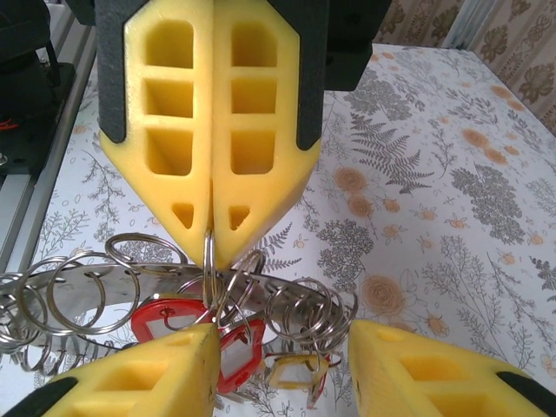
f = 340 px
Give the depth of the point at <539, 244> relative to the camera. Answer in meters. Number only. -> 0.389
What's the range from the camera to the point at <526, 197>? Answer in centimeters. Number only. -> 43.8
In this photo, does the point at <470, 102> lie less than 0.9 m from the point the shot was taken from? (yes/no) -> yes
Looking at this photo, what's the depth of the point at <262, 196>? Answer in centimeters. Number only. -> 8.0
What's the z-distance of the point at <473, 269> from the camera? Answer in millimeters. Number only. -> 353
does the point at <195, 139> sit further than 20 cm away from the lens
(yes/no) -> no
